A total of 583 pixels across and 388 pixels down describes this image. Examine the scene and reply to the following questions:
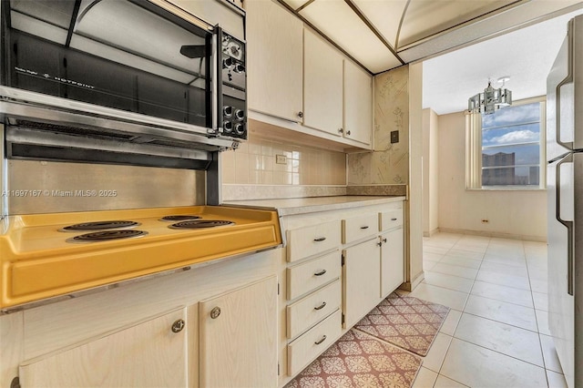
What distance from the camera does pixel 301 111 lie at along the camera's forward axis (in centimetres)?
166

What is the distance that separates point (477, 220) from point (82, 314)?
598 centimetres

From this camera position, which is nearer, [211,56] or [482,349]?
[211,56]

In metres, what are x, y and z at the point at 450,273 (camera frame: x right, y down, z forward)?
(1.81, 0.91, 2.78)

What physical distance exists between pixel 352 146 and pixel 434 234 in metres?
3.77

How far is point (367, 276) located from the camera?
1.73 meters

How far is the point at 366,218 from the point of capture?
1.71 meters

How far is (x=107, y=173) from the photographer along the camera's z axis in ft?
3.22

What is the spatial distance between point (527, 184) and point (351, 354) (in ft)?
16.7

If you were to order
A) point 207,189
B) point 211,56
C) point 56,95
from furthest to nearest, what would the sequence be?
point 207,189 > point 211,56 > point 56,95

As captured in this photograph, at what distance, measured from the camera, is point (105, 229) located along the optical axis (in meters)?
0.76

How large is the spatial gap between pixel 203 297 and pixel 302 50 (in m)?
1.63

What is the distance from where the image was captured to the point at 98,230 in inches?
29.6

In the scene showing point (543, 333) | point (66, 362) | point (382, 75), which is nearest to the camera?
point (66, 362)

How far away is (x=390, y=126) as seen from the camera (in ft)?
7.98

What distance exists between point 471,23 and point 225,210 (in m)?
2.13

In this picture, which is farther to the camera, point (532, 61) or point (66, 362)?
point (532, 61)

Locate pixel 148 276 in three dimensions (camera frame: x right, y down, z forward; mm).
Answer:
(-348, 201, 596)

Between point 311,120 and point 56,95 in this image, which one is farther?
point 311,120

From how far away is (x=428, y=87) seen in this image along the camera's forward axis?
3834mm

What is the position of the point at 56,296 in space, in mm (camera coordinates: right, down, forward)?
(-457, 199, 474)

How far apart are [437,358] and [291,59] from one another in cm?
202

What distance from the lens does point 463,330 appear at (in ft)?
5.58
